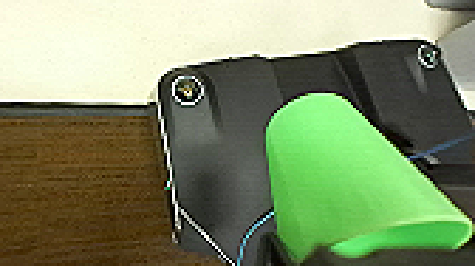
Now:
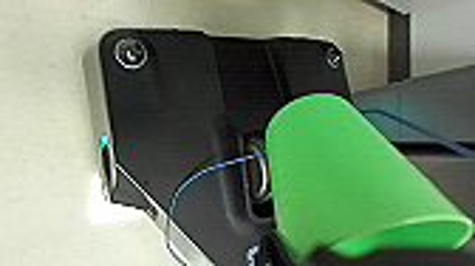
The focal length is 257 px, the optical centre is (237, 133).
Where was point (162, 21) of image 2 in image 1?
[222, 53]
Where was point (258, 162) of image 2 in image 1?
hidden
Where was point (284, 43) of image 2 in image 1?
[357, 51]
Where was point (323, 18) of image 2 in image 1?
[403, 14]
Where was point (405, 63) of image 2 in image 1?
out of view
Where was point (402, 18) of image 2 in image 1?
out of view
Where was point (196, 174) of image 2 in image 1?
[265, 216]
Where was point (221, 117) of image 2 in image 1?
hidden
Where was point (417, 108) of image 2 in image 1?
out of view
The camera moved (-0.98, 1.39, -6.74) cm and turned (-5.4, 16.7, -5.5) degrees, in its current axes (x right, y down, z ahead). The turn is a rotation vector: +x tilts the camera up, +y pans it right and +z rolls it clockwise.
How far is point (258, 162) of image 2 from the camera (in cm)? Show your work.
Match in image 1: hidden, so can't triangulate
Depth by eye ≈ 47.3 cm
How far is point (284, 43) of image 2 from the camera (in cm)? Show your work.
Match in image 1: (357, 51)
Lens distortion: small
With the camera's turn undone = (357, 51) rotated by (5.4, -16.7, 5.5) degrees = (285, 40)
Parallax in y = 40 - 43 = -3 px, too small to triangulate
Depth by eye ≈ 66.0 cm
